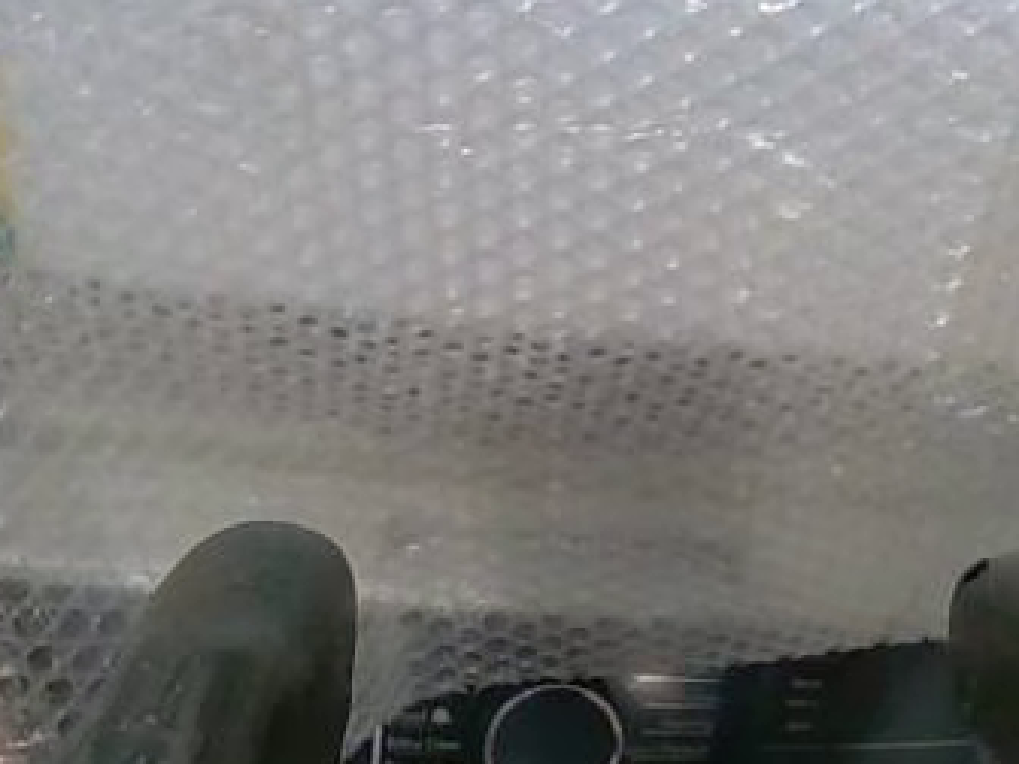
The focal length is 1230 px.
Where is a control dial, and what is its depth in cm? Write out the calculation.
Pixel: (547, 747)
Edge pixels: (483, 745), (623, 745)
Apparent size = 623 - 483 = 140 px
Physical size ≈ 5.3 cm
Depth = focal length · physical size / apparent size = 1230 · 5.3 / 140 = 46.6 cm
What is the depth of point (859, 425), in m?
0.344
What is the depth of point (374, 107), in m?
0.270
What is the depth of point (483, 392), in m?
0.326
